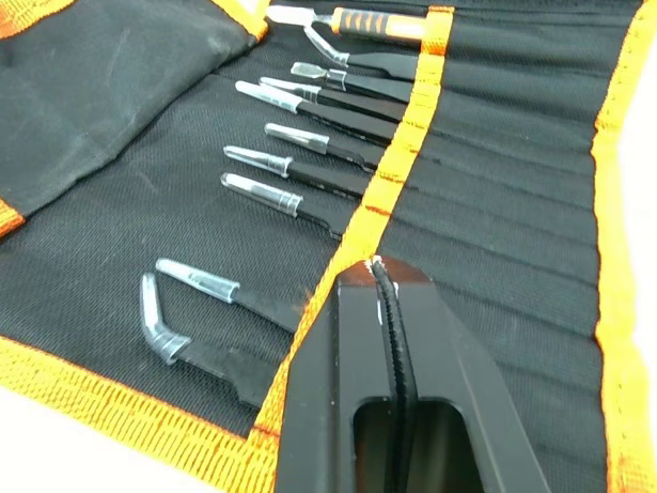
<question>Report the depth value at the tool roll seen at (504,129). Use cm.</question>
<answer>14.2 cm</answer>
<question>Depth of the spot at pixel (531,266) from the viewer (cm)?</question>
<answer>10.9 cm</answer>
<question>The spot at pixel (529,155) is how far from the camera (cm)?</question>
<answer>13.5 cm</answer>
